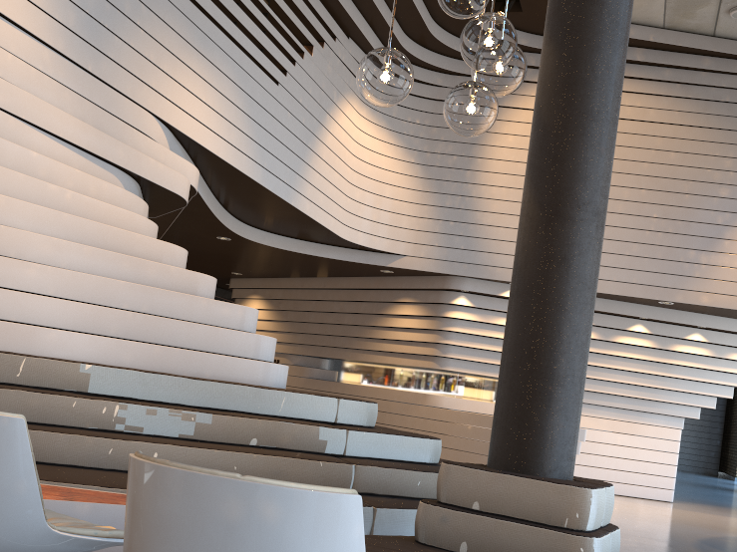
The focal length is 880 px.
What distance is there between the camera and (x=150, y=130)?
689 cm

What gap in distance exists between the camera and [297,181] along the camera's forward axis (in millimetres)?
9735

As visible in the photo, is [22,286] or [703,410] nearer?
[22,286]

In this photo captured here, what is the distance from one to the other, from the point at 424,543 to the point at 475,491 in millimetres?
316

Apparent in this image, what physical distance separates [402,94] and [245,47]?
19.9ft

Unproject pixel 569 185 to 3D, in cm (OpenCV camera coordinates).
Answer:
(86, -38, 386)

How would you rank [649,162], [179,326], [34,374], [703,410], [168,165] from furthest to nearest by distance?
[703,410], [649,162], [168,165], [179,326], [34,374]

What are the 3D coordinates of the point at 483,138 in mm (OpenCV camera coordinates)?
(1537, -1845, 12108)

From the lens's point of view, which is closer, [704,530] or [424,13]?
[704,530]

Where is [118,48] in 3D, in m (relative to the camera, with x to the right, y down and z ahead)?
(-1.80, -1.63, 6.39)

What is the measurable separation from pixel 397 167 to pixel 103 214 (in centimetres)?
661

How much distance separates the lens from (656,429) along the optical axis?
12959 mm

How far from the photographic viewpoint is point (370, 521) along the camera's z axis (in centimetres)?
458

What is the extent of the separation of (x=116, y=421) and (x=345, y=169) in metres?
6.91

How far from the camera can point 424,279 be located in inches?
488

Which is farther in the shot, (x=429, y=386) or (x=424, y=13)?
(x=429, y=386)

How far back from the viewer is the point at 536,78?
12090mm

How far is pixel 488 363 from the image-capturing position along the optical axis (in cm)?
1258

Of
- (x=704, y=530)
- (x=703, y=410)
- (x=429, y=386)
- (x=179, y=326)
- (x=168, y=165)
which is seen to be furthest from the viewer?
(x=703, y=410)

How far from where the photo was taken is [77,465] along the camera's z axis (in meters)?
4.38

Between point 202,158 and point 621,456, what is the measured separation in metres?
7.95

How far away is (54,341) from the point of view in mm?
4878

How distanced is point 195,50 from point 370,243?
4755mm
